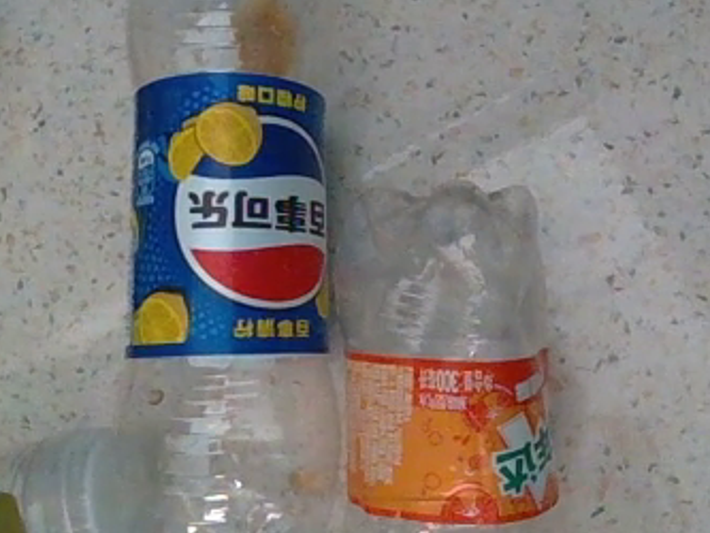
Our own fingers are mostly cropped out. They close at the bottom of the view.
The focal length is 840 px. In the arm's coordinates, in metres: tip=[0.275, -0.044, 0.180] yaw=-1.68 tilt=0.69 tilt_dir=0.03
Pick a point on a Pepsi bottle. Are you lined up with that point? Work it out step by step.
Pepsi bottle: pixel (229, 235)
Spot straight below the gripper: (487, 464)
Offset right in the picture: about -0.066 m
Offset up in the picture: about 0.058 m
Picture right, in the arm's axes = (cos(yaw), sin(yaw)) = (cos(-1.68), sin(-1.68)) = (-0.109, -0.994)
Picture up, in the arm's axes = (-sin(yaw), cos(yaw)) = (0.994, -0.109)
Move = offset right * picture right + offset up * picture up = -0.066 * (-0.109, -0.994) + 0.058 * (0.994, -0.109) = (0.065, 0.059) m
Target = tip + move = (0.275, -0.044) + (0.065, 0.059) = (0.340, 0.015) m
Distance to move = sqrt(0.065^2 + 0.059^2) = 0.088 m
Lined up (within 0.02 m)? 0.088 >= 0.02, so no
